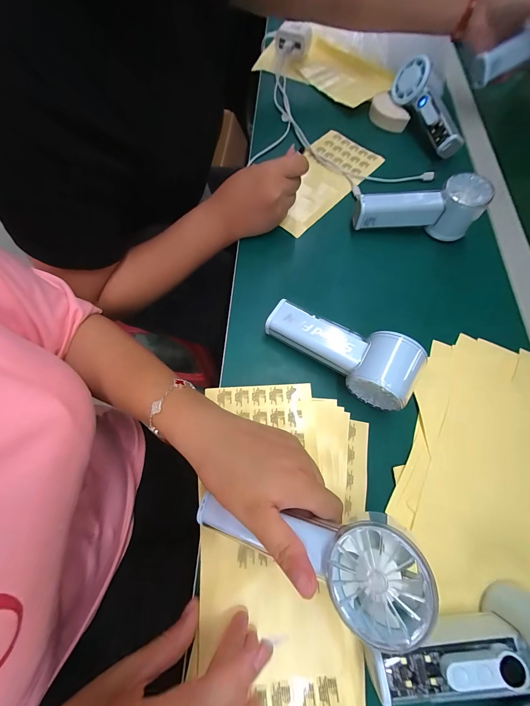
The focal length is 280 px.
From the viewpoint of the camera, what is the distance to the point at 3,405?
16.7cm

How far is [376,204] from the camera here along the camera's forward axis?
34.5cm

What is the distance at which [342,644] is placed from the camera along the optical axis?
20.7cm

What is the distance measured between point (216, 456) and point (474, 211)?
1.332 ft

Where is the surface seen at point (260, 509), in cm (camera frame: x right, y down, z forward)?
(-0.3, 9.8, 17.4)

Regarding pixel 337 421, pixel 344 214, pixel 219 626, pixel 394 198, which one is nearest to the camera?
pixel 219 626

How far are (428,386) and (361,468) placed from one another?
0.383ft

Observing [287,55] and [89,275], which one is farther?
[287,55]

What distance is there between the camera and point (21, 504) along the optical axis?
0.537ft

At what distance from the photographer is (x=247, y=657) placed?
6.21 inches

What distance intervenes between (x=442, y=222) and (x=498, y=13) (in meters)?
0.328

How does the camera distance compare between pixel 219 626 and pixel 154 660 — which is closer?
pixel 154 660

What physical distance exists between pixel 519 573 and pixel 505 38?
714 millimetres

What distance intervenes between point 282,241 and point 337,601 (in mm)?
352

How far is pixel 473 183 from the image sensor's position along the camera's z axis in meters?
0.332

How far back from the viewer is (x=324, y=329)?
0.277m

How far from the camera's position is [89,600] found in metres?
0.267

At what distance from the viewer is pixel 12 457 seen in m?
0.166

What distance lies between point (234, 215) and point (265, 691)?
423 millimetres

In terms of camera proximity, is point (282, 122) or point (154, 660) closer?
point (154, 660)

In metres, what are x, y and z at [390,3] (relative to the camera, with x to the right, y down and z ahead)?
(0.185, -0.515, 0.409)

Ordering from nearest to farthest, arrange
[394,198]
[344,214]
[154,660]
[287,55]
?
[154,660], [394,198], [344,214], [287,55]

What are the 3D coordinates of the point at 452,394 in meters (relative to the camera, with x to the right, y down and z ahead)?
(0.203, 0.045, 0.300)
